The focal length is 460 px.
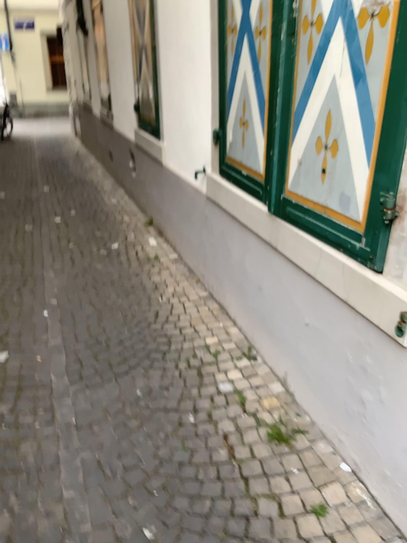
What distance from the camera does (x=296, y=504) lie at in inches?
65.4

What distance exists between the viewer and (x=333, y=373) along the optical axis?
182 centimetres

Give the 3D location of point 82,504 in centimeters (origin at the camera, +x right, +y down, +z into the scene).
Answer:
(-46, 88, 173)

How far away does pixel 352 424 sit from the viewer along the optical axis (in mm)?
1733

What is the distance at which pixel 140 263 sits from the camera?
389 cm

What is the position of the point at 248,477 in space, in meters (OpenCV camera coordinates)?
(0.17, 0.81, 1.79)

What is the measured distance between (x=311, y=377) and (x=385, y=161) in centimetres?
101

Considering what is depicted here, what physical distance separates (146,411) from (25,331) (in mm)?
1160

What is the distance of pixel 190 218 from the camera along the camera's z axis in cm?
347

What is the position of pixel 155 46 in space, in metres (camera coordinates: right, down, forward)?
(-0.42, -1.90, 3.90)

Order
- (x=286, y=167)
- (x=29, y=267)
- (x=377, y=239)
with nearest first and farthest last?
(x=377, y=239), (x=286, y=167), (x=29, y=267)

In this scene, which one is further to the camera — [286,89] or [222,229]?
[222,229]

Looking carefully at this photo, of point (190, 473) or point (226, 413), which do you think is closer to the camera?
point (190, 473)

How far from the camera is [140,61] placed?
432 cm

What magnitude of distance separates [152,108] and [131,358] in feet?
8.30

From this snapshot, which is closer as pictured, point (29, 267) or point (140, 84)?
point (29, 267)

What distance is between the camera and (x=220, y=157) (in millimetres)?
2691

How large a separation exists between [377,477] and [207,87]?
2.24 meters

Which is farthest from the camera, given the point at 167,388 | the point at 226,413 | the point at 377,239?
the point at 167,388

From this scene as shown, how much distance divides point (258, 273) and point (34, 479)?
139 cm

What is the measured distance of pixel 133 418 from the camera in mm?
2150

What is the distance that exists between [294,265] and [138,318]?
52.8 inches

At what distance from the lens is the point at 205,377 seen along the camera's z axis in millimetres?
2385
